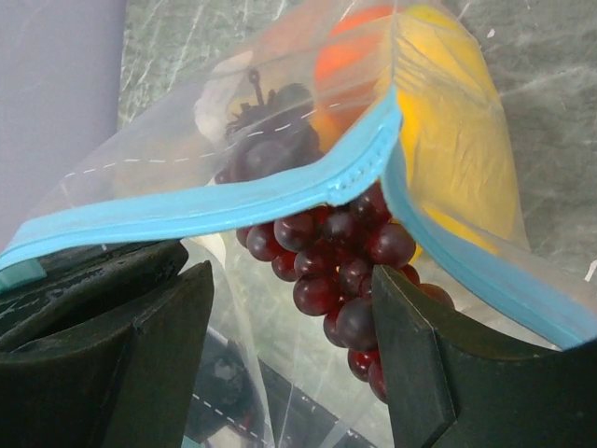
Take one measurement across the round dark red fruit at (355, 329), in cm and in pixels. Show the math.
Actual span ≈ 1.9 cm
Edge pixels: (351, 301), (359, 351)
Span in pixels = √((359 − 351)² + (351 − 301)²) = 51 px
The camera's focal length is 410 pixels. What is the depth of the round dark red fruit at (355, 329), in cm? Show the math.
Distance from the camera = focal length × actual span ÷ span in pixels = 410 × 1.9 ÷ 51 = 15.3 cm
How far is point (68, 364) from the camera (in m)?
0.06
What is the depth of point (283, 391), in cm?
38.9
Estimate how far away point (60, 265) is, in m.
0.10
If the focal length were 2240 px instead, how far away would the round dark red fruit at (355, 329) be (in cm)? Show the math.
Distance from the camera = focal length × actual span ÷ span in pixels = 2240 × 1.9 ÷ 51 = 83.5 cm
